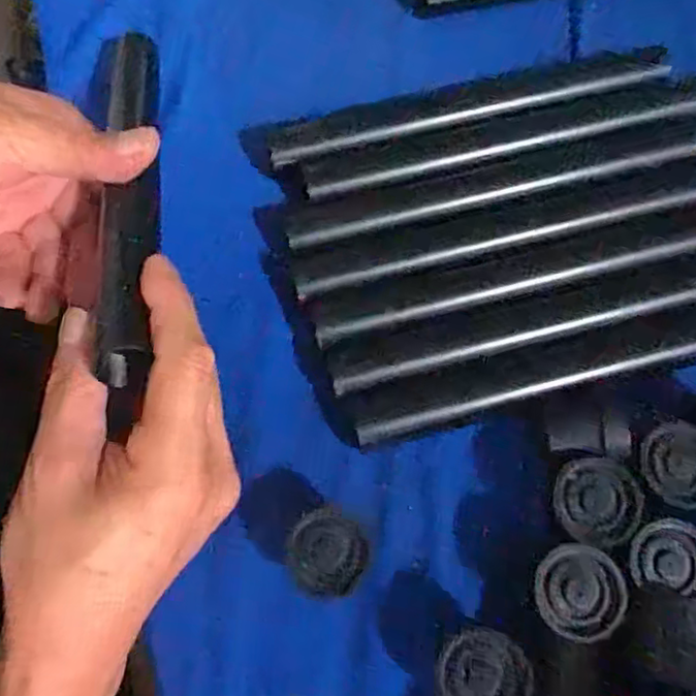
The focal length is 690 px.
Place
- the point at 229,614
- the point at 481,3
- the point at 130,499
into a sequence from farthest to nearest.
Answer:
the point at 481,3, the point at 229,614, the point at 130,499

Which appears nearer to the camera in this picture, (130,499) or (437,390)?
(130,499)

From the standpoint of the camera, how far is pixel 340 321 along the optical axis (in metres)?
0.32

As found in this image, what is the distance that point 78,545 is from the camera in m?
0.23

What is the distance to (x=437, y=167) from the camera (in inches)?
13.78

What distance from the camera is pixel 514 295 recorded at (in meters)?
0.33

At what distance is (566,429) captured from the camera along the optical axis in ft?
0.97

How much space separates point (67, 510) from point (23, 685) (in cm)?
6.4

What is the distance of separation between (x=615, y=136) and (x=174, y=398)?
265 mm

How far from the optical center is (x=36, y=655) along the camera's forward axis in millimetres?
235

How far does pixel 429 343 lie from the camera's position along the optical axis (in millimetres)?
317

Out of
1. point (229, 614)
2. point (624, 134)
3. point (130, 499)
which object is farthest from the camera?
point (624, 134)

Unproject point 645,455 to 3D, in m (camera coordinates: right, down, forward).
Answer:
(0.124, 0.045, 0.285)

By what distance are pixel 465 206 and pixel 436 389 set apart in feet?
0.32

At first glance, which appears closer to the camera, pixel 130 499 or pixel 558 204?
pixel 130 499

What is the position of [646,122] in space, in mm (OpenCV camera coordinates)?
(157, -118, 359)

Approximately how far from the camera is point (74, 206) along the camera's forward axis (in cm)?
33.3

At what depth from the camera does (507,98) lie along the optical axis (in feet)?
1.19

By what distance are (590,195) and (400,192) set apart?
0.10m

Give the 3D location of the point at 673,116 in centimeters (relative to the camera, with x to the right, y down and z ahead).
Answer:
(17.1, -12.2, 35.9)

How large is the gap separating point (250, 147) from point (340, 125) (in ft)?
0.16

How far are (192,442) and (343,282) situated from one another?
12.3cm

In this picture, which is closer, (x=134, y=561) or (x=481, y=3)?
(x=134, y=561)
